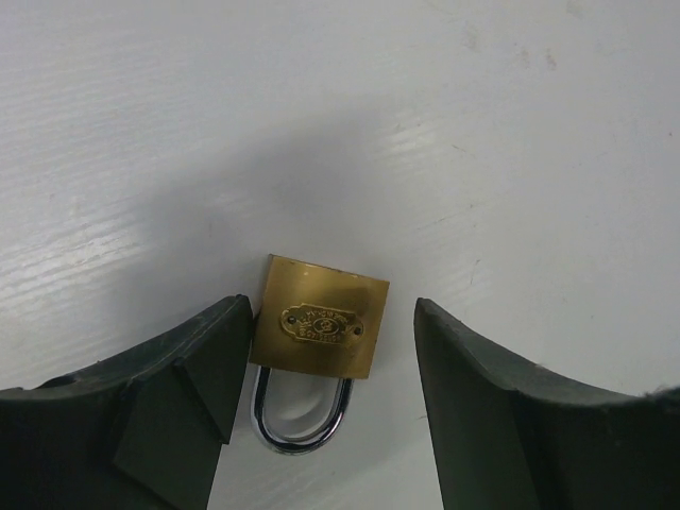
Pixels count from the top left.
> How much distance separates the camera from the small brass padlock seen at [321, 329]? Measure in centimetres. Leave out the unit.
15.4
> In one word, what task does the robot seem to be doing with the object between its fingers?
Grasping
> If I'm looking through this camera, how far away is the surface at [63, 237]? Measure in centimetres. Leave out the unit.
13.8
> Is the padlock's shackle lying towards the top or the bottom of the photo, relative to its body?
The shackle is towards the bottom of the photo.
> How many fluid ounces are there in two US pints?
There are 32 US fluid ounces in two US pints.
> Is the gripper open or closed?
The gripper is open.
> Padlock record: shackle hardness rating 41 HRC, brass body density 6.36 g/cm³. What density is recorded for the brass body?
6.36 g/cm³
